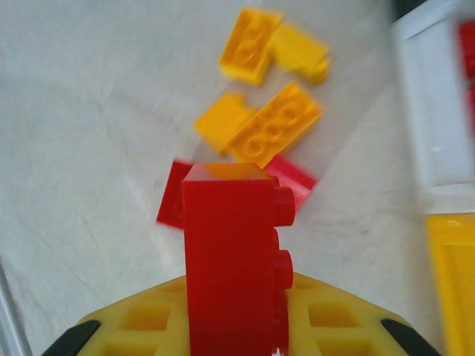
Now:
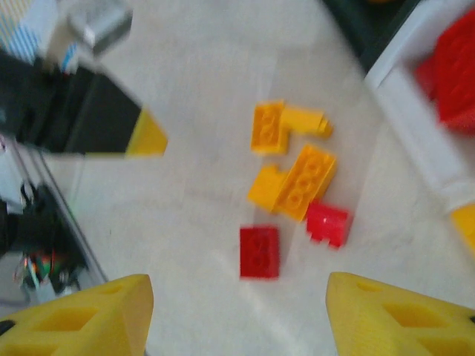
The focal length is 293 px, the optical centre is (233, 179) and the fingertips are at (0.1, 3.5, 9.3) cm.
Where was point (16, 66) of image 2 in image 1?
out of view
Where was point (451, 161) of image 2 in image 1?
[461, 158]
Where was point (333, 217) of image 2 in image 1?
[295, 181]
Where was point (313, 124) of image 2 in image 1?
[309, 61]
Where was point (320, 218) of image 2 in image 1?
[278, 177]
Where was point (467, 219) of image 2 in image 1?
[449, 230]
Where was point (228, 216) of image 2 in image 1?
[161, 142]
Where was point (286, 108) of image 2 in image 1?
[282, 27]
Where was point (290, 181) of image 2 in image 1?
[256, 122]
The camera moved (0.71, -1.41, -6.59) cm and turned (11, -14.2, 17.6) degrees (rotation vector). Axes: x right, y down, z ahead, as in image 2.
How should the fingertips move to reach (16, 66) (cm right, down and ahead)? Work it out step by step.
In image 1: out of view, so can't triangulate
Estimated depth ≈ 19.4 cm
Right of the camera ≈ -14.6 cm
Down from the camera ≈ -7.6 cm
From the fingertips = (right, down, depth) − fingertips = (-14.6, -7.6, 19.4) − (0.1, 3.5, 9.3) = (-14.7, -11.1, 10.1) cm
Between the fingers? no
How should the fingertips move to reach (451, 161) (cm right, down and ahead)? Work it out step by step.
In image 1: (461, 158)
Lens distortion: small
Corrected for the turn = (461, 158) rotated by (-11, 14.2, -17.6) degrees = (586, 118)
Shift in x = 586 − 451 = 135 px
Pixels from centre = 586 − 233 = 353 px
Depth = (focal length × move right − pixels from centre × move ahead) ÷ shift = (293 × 0.71 − 353 × (-6.59)) ÷ 135 = (208.03 − (-2326.27)) ÷ 135 = 2534.3 ÷ 135 = 18.8 cm
Right of the camera ≈ 14.2 cm
Down from the camera ≈ -1.2 cm
From the fingertips = (right, down, depth) − fingertips = (14.2, -1.2, 18.8) − (0.1, 3.5, 9.3) = (14.1, -4.7, 9.5) cm
Between the fingers? no
